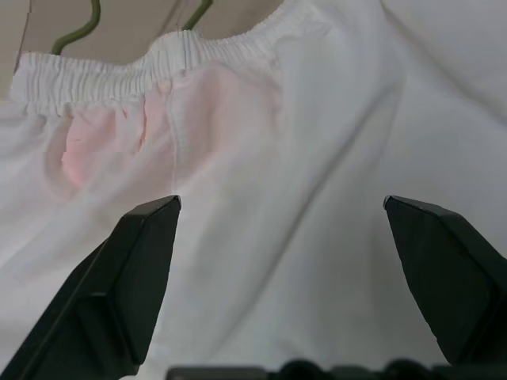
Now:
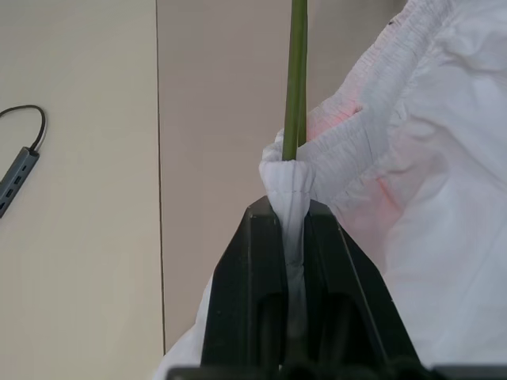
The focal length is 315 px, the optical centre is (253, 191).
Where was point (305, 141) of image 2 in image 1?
moved
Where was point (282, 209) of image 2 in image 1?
moved
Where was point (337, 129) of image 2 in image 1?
moved
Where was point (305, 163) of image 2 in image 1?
moved
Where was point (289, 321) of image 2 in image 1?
on the gripper
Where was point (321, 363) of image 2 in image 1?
on the gripper
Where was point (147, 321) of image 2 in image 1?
out of view
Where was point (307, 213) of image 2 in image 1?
on the gripper
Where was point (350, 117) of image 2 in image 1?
moved
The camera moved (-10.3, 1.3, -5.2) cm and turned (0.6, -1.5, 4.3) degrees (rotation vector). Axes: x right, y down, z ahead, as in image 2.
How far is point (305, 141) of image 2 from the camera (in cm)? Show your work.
In image 1: it moved, so can't triangulate
Depth ≈ 10.8 cm
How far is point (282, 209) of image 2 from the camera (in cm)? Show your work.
In image 1: it moved, so can't triangulate
Depth ≈ 7.9 cm
